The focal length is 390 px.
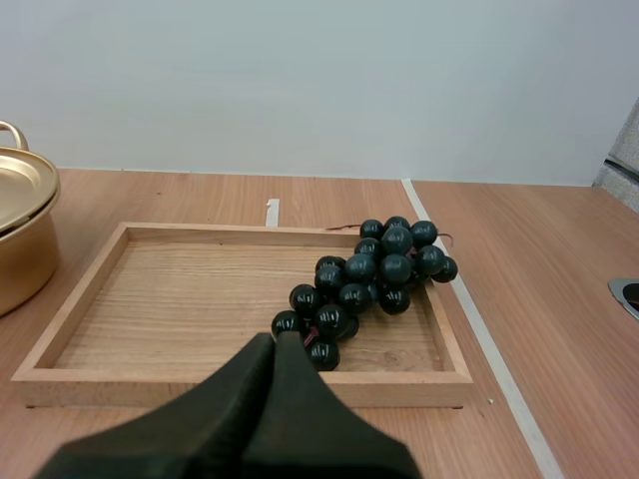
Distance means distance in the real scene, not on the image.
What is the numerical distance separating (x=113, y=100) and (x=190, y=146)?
0.092 m

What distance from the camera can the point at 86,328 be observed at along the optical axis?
26.1 cm

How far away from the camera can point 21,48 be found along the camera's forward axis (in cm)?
38.6

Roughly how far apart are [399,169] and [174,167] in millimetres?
280

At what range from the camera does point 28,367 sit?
0.217 meters

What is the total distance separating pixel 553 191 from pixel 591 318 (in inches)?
9.64

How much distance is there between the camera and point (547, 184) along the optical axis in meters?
0.519

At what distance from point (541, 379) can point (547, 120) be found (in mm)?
339

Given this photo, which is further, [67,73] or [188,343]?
[67,73]

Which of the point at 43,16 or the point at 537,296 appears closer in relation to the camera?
the point at 537,296

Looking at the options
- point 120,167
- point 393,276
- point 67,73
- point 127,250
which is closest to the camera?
point 393,276

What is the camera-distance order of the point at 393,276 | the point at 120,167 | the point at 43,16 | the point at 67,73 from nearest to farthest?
1. the point at 393,276
2. the point at 43,16
3. the point at 67,73
4. the point at 120,167

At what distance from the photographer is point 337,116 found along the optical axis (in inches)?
17.51

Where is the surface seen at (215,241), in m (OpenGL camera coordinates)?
(-0.095, 0.001, -0.346)

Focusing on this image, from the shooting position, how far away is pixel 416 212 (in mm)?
437

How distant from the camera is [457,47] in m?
0.408

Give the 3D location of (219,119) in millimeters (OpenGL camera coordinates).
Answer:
(-117, 142, -440)

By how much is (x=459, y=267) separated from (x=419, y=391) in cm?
15.9

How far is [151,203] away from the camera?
1.360 feet

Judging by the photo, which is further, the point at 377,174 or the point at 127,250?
the point at 377,174

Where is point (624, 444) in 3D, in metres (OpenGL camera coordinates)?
(0.180, -0.120, -0.229)

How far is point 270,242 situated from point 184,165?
0.646ft

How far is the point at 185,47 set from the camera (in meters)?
0.393
